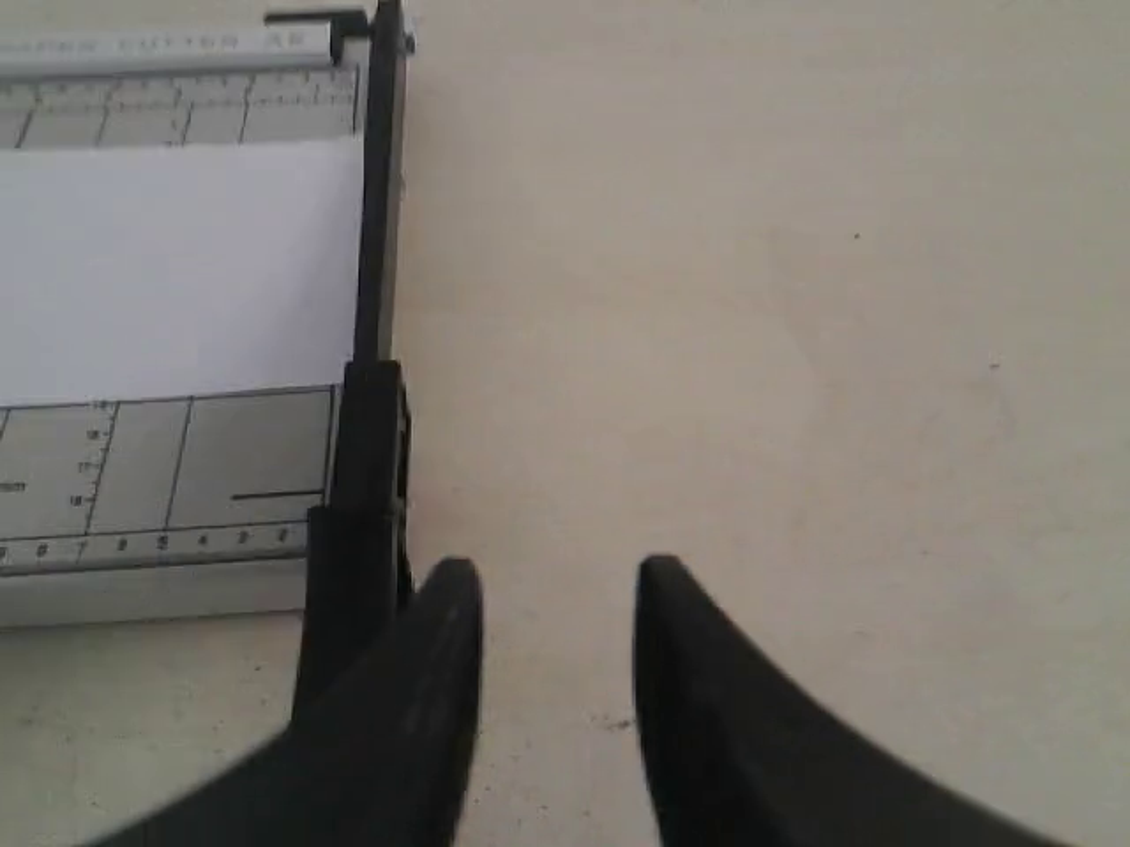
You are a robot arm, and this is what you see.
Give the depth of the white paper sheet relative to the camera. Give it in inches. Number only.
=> 11
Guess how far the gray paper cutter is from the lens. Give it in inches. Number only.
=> 9
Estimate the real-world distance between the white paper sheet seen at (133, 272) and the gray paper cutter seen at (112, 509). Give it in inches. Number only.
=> 3
